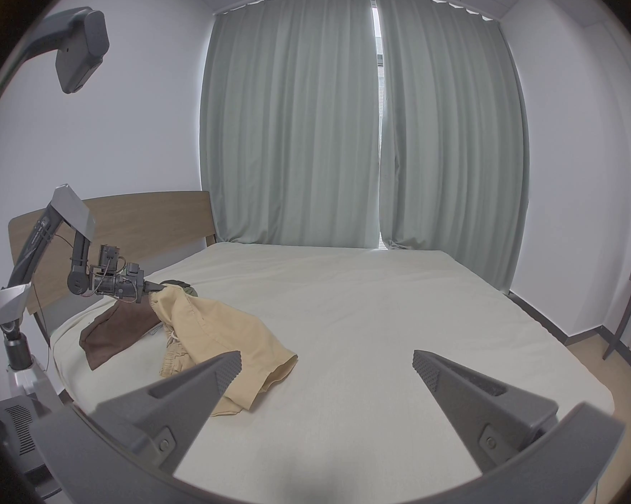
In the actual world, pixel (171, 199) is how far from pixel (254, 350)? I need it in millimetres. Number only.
1303
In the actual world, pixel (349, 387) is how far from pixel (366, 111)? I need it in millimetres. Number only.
1573
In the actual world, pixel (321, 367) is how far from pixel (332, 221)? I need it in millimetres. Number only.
1178
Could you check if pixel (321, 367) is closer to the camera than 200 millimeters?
No.
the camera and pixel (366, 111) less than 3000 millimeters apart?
Yes.
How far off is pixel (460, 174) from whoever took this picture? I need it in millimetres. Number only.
1123
